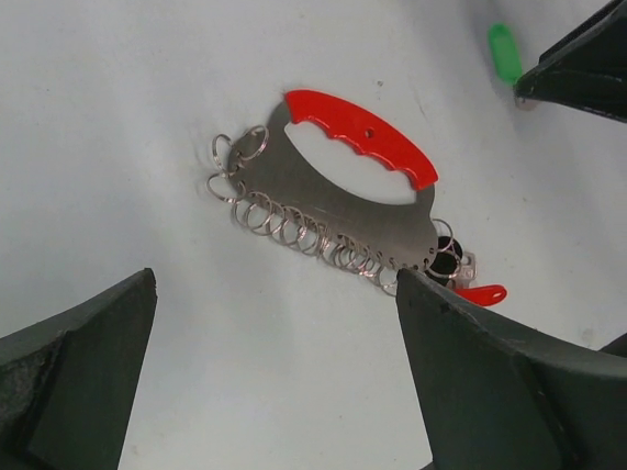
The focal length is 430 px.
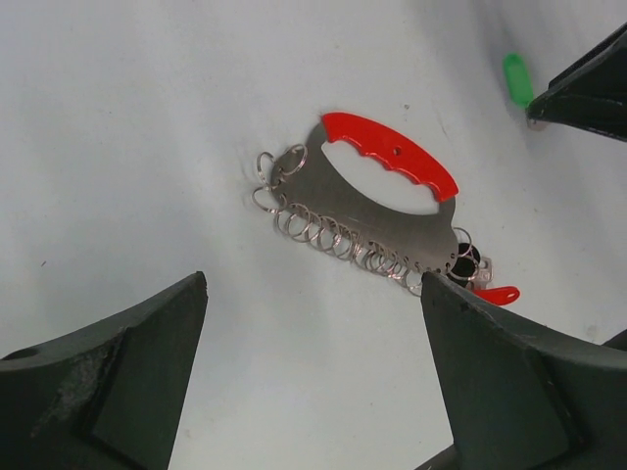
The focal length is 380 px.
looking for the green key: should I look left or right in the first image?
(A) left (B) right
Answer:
(B) right
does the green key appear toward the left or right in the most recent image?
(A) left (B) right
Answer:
(B) right
